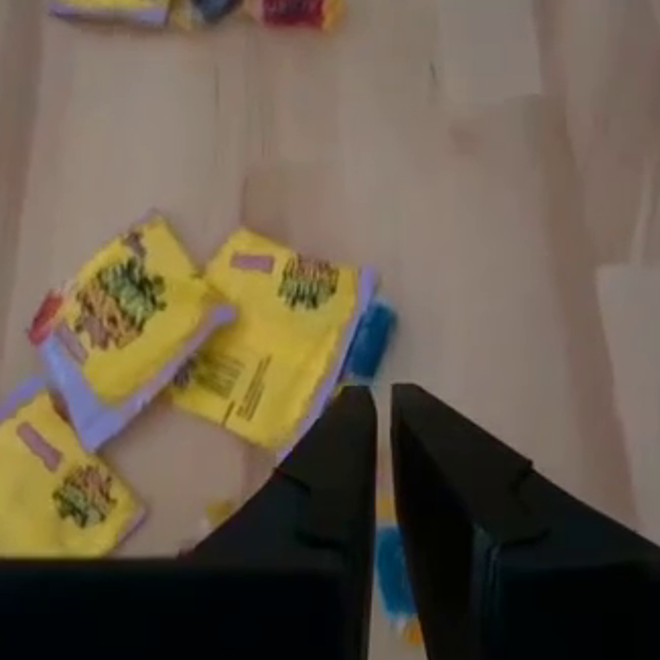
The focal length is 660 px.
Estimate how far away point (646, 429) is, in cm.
22.9
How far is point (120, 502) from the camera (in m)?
0.26
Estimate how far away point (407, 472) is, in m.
0.09
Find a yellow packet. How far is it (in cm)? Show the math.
Location: (256, 380)
Edge pixels: (229, 428), (299, 257)
Size in the image = √((299 − 229)² + (428 − 257)²) = 185 px
Real size ≈ 7.2 cm
Depth = focal length × real size / size in the image = 660 × 7.2 / 185 = 25.7 cm
